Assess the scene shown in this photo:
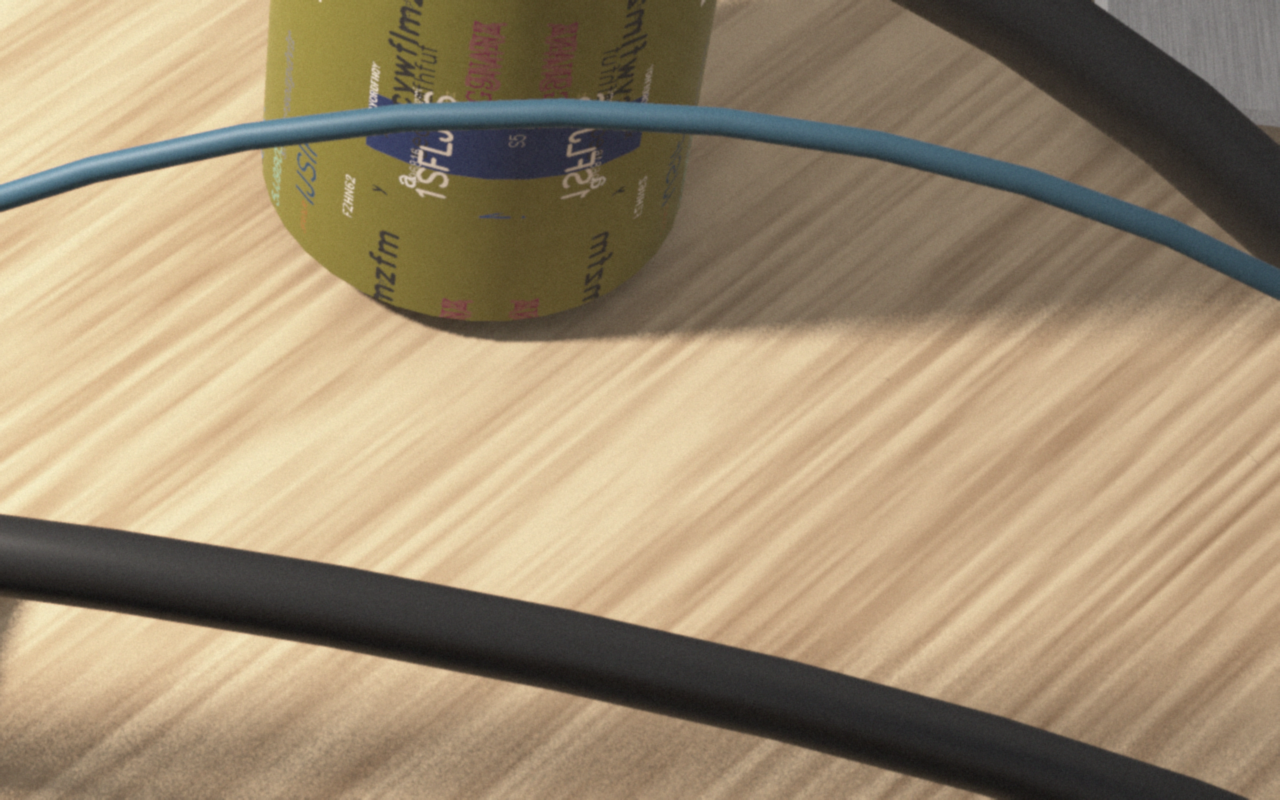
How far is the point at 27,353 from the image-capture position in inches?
26.61

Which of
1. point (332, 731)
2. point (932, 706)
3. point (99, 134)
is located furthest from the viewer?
point (99, 134)

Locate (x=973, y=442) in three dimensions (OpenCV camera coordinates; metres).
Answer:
(0.058, 0.007, 0.687)

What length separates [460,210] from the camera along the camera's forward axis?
663 millimetres

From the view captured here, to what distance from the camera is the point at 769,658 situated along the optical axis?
16.64 inches

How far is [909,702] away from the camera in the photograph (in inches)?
16.73

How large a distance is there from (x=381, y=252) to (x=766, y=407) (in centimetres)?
7.3

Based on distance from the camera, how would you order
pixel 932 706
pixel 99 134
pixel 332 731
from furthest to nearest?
pixel 99 134
pixel 332 731
pixel 932 706

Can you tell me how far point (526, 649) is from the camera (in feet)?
1.367

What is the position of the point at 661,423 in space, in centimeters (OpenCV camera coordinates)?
(0.4, 0.4, 68.2)

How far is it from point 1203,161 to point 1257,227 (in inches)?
0.49

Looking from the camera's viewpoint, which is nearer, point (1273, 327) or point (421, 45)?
point (421, 45)

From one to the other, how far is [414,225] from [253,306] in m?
0.038

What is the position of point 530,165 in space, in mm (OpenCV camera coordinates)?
(-18, -39, 655)

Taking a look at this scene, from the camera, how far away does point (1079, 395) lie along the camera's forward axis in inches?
27.45

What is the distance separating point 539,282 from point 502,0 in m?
0.069

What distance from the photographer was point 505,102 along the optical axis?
1.604 feet

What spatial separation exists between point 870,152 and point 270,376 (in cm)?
21.9

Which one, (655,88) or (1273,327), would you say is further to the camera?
(1273,327)

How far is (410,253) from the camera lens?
67.3 centimetres

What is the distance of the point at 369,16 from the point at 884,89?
0.138 m

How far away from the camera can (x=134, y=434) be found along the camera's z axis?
0.667 meters
